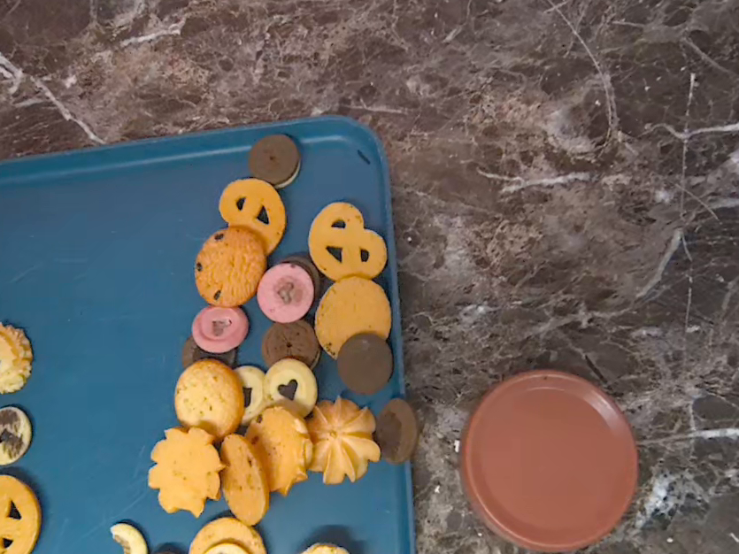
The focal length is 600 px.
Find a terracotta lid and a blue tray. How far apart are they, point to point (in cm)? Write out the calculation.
Terracotta lid: pixel (550, 444), depth ≈ 28.7 cm
Blue tray: pixel (55, 245), depth ≈ 37.0 cm
Offset across the image ≈ 29.7 cm
Depth offset = 37.0 - 28.7 = 8.3 cm
Distance = √(offset across the image² + depth offset²) = √(29.7² + 8.3²) = 30.8 cm
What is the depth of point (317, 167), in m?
0.35
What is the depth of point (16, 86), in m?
0.41
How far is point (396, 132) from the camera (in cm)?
35.6
